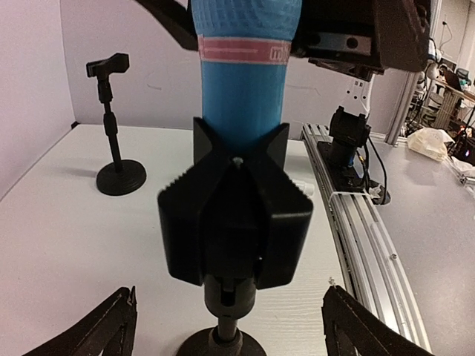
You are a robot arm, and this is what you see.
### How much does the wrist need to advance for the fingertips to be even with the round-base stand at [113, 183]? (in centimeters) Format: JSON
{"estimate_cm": 35.6}

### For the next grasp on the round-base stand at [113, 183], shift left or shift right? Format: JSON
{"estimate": "left"}

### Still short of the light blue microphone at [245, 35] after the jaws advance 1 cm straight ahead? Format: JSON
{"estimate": true}

